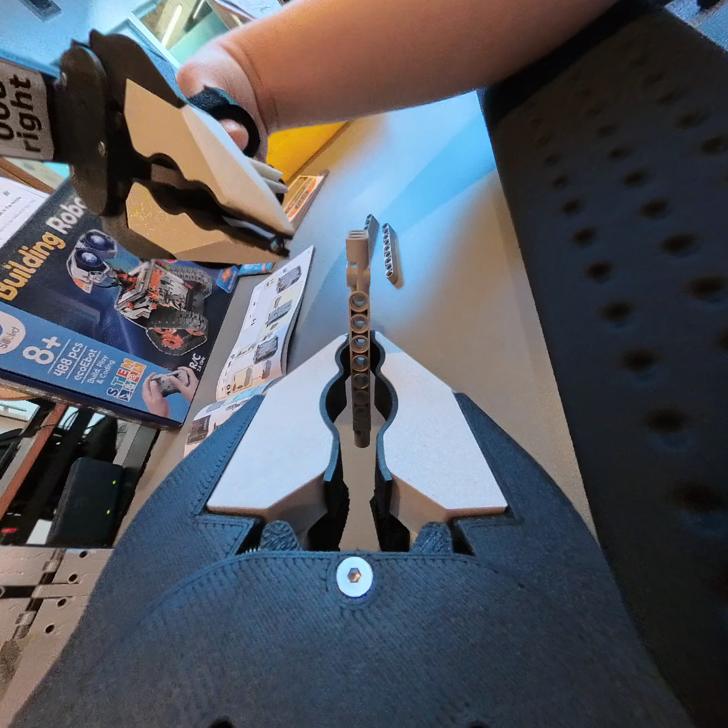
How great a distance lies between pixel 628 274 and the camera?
0.119 m

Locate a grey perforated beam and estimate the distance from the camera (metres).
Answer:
(359,327), 0.110 metres

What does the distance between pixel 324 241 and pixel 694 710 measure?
39.2cm

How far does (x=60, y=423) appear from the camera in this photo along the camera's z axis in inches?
52.67

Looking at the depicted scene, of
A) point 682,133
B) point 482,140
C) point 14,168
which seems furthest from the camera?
point 14,168

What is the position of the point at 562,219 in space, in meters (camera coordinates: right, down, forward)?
(0.096, -0.070, 0.148)

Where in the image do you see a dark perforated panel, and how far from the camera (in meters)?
(615, 275), 0.122 meters

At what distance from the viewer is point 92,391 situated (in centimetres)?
33.2

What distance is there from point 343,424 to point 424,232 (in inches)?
6.51

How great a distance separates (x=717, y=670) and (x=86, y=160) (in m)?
0.299

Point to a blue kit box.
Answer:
(101,327)

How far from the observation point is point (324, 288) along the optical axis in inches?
12.43

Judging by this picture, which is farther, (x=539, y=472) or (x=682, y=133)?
(x=682, y=133)

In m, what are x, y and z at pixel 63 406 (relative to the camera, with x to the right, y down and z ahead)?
(-1.236, 0.174, 1.261)

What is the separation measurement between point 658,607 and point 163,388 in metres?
0.455

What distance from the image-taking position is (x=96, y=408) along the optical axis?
0.345 m

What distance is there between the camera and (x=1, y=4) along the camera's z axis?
3613mm

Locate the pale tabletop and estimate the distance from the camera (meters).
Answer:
(445, 244), 0.227 meters

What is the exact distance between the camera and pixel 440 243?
230 millimetres

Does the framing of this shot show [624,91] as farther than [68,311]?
No

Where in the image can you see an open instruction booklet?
[271,315]

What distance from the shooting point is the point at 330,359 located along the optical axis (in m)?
0.113
